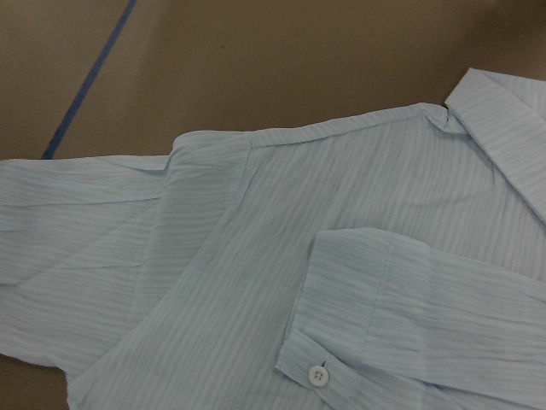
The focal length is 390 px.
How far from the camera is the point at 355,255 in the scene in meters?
0.27

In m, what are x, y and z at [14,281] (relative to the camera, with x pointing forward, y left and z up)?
(0.311, 0.205, -0.061)

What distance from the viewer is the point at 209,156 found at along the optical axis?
12.66 inches

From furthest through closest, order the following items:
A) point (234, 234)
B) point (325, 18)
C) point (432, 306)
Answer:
point (325, 18), point (234, 234), point (432, 306)

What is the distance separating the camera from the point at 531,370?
0.23 meters

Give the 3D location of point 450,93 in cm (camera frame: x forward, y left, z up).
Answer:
(31.1, -13.9, 8.7)

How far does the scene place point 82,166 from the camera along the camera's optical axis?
1.124ft

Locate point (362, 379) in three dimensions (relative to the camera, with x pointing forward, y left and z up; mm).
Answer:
(242, -54, -108)

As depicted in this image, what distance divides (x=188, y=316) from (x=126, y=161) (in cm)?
14.5

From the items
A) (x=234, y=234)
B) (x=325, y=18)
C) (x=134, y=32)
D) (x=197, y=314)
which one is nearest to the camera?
(x=197, y=314)

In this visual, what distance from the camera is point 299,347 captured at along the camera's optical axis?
25.4cm

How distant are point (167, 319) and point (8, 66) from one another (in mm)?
329

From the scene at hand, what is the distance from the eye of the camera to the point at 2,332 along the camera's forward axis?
0.971ft

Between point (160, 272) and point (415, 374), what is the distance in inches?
7.30

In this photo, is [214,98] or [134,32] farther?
[134,32]

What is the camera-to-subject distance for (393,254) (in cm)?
26.7

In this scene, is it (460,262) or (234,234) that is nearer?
(460,262)

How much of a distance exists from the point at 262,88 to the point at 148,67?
0.383ft

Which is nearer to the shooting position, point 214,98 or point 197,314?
point 197,314

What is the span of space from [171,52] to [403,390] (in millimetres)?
342

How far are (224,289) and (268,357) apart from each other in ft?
0.18

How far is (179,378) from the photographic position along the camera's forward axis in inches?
10.19

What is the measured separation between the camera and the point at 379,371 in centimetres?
24.2
